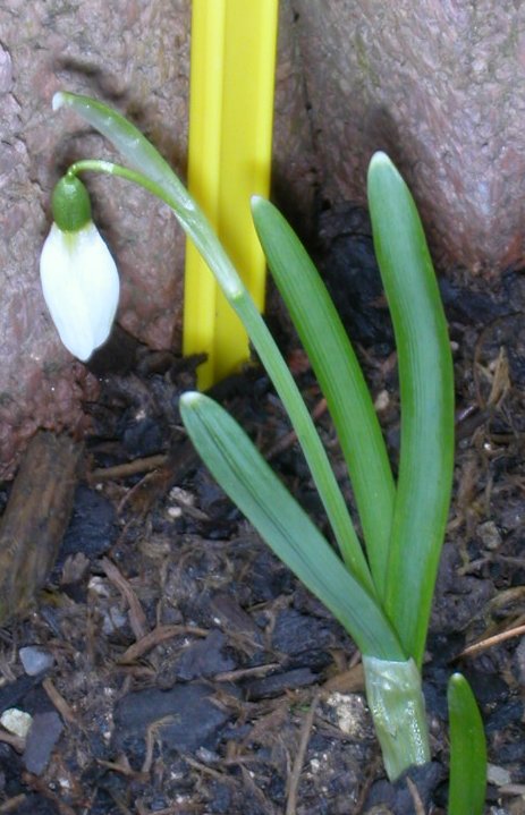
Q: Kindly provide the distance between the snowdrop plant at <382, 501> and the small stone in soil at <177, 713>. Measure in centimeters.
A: about 5.5cm
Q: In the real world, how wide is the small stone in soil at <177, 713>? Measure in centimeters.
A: about 1.0cm
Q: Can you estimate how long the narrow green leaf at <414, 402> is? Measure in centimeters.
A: about 7.5cm
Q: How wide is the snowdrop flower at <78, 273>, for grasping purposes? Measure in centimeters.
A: about 1.1cm
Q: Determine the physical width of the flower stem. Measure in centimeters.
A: about 0.3cm
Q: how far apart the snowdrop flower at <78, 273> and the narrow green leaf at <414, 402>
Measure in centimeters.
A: about 5.4cm
